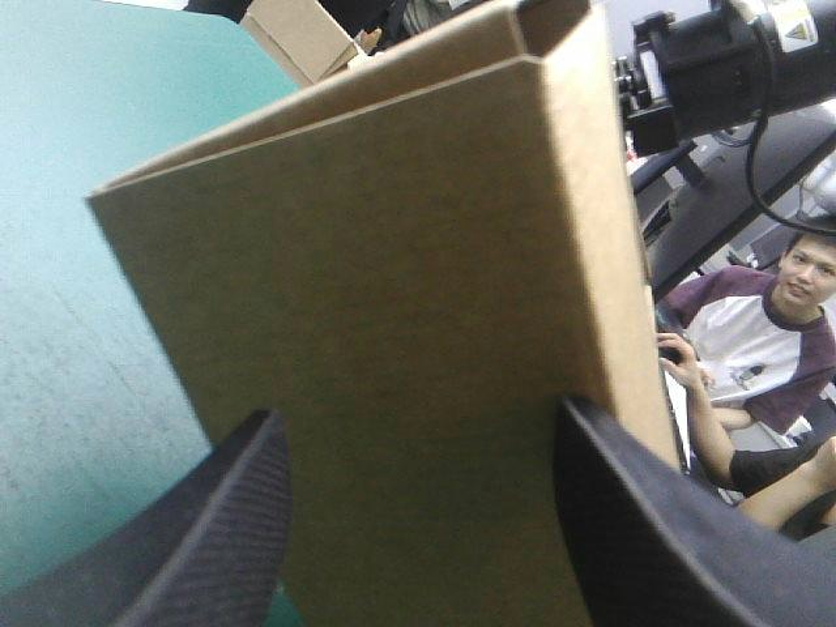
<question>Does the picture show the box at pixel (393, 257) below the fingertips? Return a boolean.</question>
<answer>false</answer>
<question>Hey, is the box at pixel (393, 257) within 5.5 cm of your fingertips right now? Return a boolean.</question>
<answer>true</answer>
